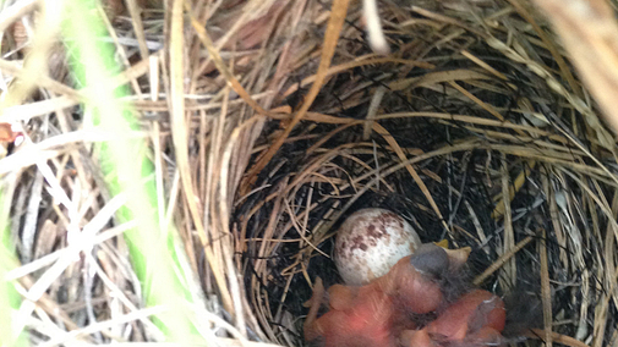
1. Not the length, the width: how wide is the white speckled egg at pixel column 372, row 244 (centimetres)?
roughly 1.6cm
2. I want to know how far the white speckled egg at pixel column 372, row 244 is from the camera. In centimetres, please.
roughly 18.5cm
3. I need the actual distance from the white speckled egg at pixel column 372, row 244 to the nestling at pixel column 377, row 317, not the on-screen one. In centimetres, please.
roughly 1.7cm
4. the depth at the nestling at pixel column 377, row 317 (centimetres)?
roughly 17.5cm
